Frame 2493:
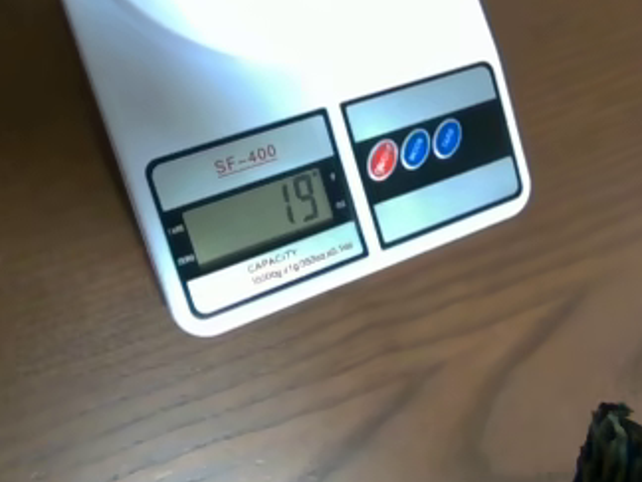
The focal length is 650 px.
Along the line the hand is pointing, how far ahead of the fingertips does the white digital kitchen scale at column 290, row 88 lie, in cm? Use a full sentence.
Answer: Along the tool axis, the white digital kitchen scale at column 290, row 88 sits beyond the tool tip by 15.1 centimeters.
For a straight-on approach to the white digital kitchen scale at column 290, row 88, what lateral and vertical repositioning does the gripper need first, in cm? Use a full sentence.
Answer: In the plane perpendicular to the gripper's axis, the tool must move to align with the white digital kitchen scale at column 290, row 88 by 0.6 centimeters right and 1.7 centimeters up.
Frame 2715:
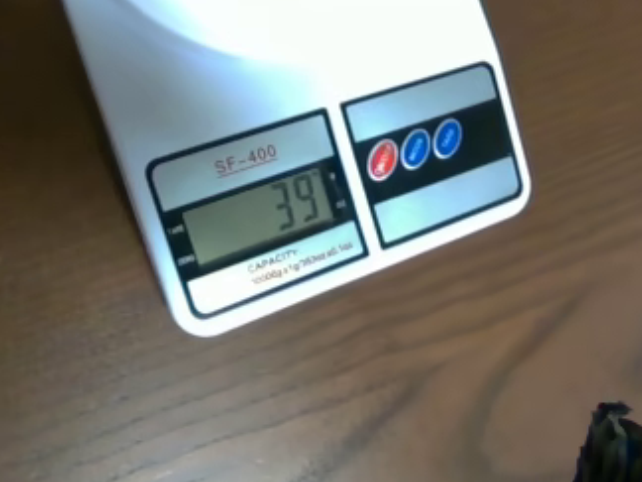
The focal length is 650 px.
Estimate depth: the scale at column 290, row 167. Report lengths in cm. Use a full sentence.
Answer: Along the camera's viewing axis, the scale at column 290, row 167 is 22.4 centimeters out.
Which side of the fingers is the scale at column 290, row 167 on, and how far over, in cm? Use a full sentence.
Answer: The off-center distance of the scale at column 290, row 167 from the gripper centerline is 0.6 centimeters right.
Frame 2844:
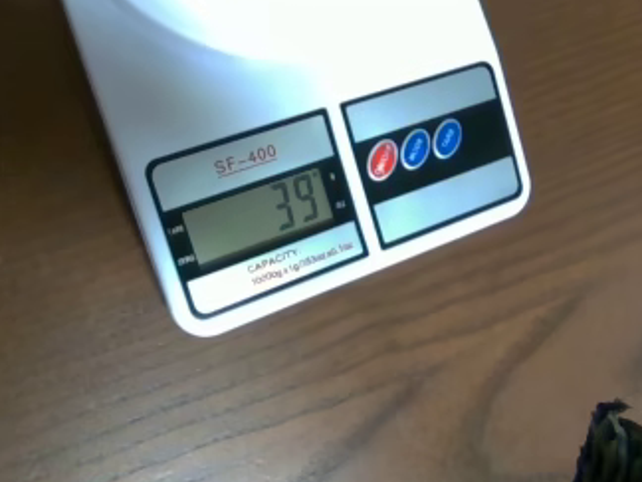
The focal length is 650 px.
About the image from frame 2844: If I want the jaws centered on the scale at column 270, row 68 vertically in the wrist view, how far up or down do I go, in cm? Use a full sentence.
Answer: Seen from the wrist camera, the scale at column 270, row 68 sits off the gripper axis vertically, at 2.3 centimeters up.
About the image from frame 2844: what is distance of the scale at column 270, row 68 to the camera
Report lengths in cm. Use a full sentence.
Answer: From the lens, the scale at column 270, row 68 is about 22.2 centimeters away.
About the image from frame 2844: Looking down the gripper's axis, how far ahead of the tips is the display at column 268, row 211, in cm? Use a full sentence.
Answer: The approach depth from the fingertips to the display at column 268, row 211 is about 13.1 centimeters.
